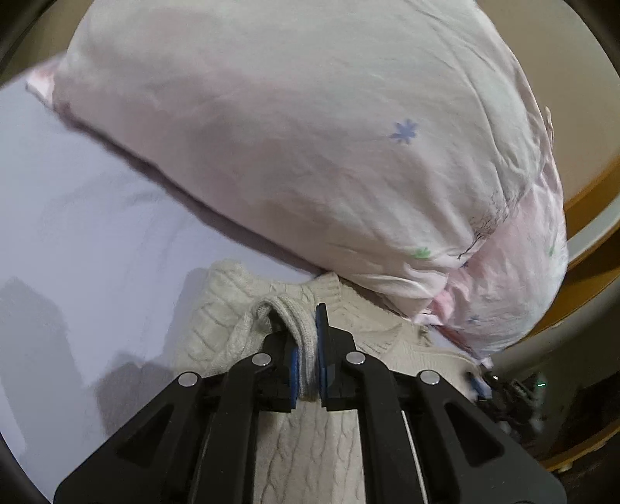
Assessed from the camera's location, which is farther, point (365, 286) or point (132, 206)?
point (365, 286)

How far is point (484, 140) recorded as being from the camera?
5.48 inches

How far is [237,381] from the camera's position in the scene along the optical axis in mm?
65

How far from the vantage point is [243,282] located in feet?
0.46

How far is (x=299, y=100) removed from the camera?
0.10 meters

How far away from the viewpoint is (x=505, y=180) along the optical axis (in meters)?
0.17

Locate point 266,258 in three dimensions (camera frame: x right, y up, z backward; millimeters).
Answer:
(-32, -3, -179)

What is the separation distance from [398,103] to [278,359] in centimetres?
14.6

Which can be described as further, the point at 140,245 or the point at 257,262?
the point at 257,262

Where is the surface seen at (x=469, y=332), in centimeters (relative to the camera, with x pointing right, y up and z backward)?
(28.3, -13.7, -33.4)

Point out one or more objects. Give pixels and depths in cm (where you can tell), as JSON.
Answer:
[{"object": "pale lilac bed sheet", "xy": [78, 233]}, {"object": "cream cable-knit sweater", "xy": [233, 310]}, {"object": "large white-and-pink pillow", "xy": [310, 136], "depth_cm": 11.6}]

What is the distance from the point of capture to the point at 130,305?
0.318ft

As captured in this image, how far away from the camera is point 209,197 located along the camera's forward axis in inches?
5.57

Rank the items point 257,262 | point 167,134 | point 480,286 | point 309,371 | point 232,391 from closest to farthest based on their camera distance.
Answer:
point 232,391, point 309,371, point 167,134, point 257,262, point 480,286

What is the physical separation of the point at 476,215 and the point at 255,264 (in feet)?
0.69

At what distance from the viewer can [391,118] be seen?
11.8cm

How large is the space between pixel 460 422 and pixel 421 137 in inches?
5.98
